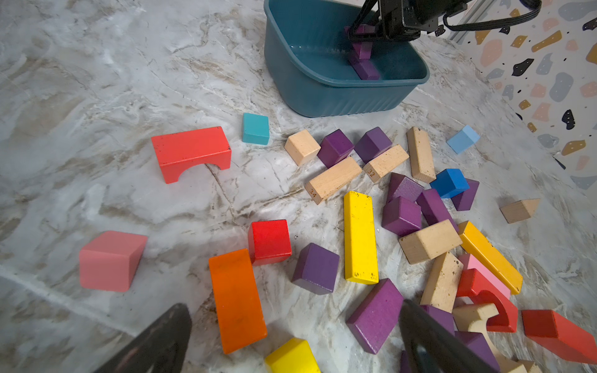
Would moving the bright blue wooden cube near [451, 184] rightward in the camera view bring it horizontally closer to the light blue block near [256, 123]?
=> no
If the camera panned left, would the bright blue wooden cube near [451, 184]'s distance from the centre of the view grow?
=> yes
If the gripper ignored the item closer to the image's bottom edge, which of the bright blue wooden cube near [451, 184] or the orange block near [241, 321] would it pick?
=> the bright blue wooden cube
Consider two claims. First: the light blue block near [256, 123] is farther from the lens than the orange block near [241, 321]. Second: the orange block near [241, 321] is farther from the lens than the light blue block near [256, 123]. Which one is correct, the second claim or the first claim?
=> the first claim
